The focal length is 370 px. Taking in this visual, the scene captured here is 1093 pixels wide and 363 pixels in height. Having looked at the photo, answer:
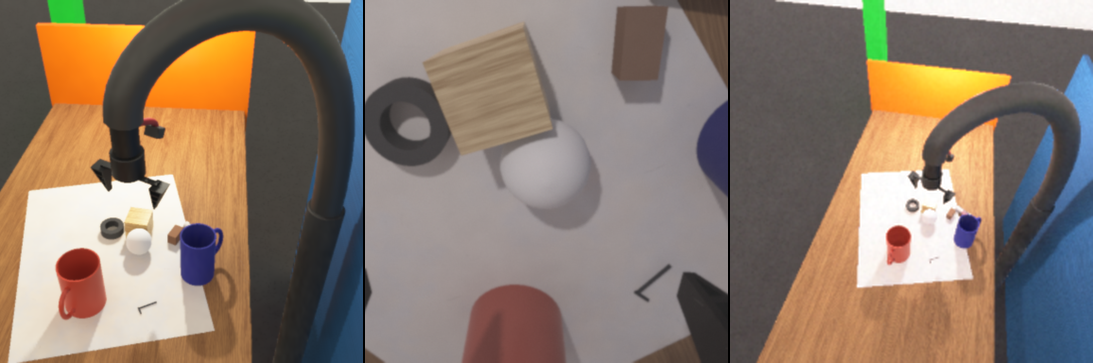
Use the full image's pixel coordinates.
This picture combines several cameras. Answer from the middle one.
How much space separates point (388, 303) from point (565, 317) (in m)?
0.159

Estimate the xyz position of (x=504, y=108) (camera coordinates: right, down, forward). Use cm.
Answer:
(-2.2, -3.8, 19.1)

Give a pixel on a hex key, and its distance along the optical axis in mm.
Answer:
[651, 282], 313 mm

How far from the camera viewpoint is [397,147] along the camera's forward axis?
23.4cm

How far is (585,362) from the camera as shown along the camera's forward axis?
1.182 ft

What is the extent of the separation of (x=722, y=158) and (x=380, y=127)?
0.212 m

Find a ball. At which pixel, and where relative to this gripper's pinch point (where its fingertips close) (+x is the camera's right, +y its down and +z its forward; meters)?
(546, 166), offset (0.008, -0.043, 0.077)

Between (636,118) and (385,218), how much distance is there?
0.201 meters

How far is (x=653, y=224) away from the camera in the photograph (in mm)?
291

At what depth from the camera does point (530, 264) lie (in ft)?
0.998

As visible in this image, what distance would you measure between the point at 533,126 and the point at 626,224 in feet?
0.432

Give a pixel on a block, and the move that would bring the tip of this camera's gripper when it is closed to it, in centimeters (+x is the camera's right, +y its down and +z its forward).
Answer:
[490, 89], offset (-2.1, -8.2, 5.9)

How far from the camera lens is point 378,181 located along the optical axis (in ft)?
0.868

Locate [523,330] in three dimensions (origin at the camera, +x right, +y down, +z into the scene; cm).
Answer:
(-1.8, 11.0, 27.1)

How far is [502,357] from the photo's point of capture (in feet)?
0.819

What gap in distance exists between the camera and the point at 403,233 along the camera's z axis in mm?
286

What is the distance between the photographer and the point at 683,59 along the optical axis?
0.237m
